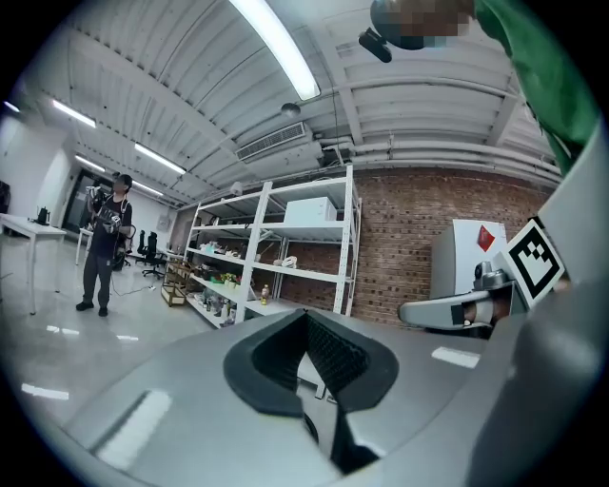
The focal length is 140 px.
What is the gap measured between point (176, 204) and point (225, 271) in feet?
15.70

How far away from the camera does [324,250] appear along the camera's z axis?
1812mm

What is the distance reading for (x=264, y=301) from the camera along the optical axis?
4.470ft

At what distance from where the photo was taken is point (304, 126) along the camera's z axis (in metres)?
1.49

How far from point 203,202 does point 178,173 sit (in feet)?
4.35

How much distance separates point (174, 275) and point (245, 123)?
2.99 meters

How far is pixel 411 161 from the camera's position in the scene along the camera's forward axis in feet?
4.47

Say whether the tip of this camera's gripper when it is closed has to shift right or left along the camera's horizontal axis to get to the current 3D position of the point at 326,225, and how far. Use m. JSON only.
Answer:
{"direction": "right", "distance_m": 0.187}

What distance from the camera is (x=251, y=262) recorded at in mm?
1439

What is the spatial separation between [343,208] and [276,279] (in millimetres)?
1302

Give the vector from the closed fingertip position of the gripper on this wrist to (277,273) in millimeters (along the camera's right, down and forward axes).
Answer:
(-365, 402, 1843)

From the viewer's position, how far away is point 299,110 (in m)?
1.13

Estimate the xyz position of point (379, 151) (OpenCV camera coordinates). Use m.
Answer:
(0.953, -1.119, 1.502)

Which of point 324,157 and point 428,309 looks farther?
point 324,157

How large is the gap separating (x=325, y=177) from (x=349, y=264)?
137.3 cm

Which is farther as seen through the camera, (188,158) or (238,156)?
(188,158)

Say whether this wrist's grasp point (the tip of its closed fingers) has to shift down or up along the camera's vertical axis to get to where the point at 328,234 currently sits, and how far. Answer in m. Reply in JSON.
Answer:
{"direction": "up", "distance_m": 0.118}

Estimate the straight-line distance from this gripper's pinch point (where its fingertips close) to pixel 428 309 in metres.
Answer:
0.13

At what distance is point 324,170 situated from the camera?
198.8cm

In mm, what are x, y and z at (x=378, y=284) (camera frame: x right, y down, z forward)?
(824, 484, 1431)

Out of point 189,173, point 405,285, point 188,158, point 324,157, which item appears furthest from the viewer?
point 189,173

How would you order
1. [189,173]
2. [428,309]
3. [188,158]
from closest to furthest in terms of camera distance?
1. [428,309]
2. [188,158]
3. [189,173]

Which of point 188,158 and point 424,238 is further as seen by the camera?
point 188,158

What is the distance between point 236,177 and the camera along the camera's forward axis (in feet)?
10.30

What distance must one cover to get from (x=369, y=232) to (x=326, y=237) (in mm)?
533

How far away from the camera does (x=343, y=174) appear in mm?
1980

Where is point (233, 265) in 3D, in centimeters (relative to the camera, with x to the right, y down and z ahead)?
(-126.5, 45.7, 244.9)
